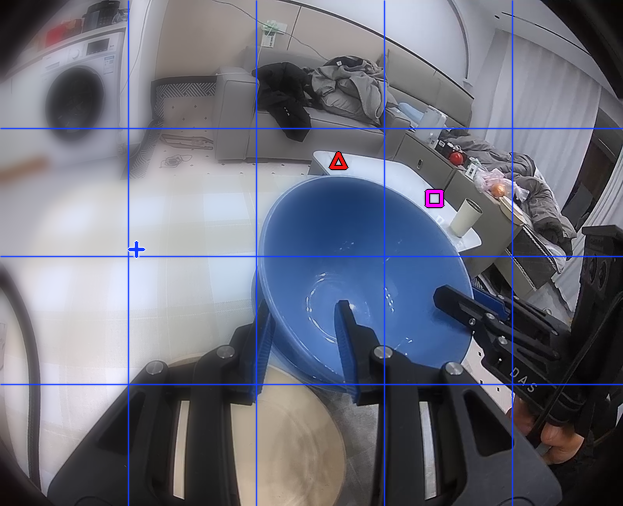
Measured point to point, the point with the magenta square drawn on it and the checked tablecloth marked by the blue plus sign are 50.0 in apart.
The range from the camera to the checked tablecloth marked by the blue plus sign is 13.5 in.
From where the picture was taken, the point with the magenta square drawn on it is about 43.8 in away.
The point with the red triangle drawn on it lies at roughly 41.0 in from the camera.
